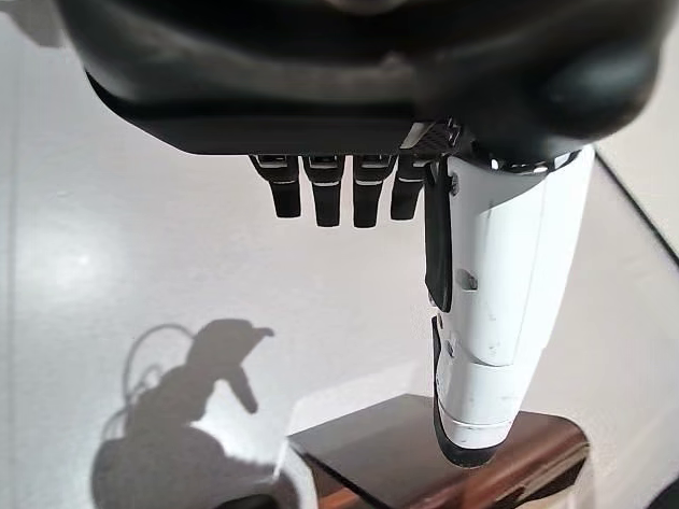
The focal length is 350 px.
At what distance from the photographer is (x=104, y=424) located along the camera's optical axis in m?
0.534

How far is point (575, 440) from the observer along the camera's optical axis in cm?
39.3

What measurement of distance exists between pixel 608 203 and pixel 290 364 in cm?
133.4

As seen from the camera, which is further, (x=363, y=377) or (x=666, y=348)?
(x=666, y=348)

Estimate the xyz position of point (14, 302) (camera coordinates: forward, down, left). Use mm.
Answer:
(555, 74, 498)

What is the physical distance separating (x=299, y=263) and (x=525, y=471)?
52.4 centimetres

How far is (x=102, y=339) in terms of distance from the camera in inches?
22.70

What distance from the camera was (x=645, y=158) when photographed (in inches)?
52.23

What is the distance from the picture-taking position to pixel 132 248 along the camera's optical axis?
0.652 meters

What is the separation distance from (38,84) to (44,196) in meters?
0.269

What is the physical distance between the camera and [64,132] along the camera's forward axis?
0.697m

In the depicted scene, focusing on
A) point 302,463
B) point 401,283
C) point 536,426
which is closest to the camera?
point 536,426

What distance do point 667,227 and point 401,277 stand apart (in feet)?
4.064

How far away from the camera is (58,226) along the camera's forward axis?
0.623 metres

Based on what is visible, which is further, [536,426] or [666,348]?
[666,348]

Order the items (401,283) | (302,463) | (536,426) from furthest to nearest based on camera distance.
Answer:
1. (401,283)
2. (302,463)
3. (536,426)

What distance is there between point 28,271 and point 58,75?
44.3 cm

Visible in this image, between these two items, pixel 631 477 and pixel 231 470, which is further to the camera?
pixel 631 477

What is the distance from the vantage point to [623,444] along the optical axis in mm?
861

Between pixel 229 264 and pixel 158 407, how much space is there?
0.268 m

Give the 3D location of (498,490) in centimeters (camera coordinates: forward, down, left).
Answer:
(34.8, 23.4, -15.8)

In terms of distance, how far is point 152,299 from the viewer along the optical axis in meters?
0.627

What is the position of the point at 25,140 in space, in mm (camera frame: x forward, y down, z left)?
(664, -212, 582)
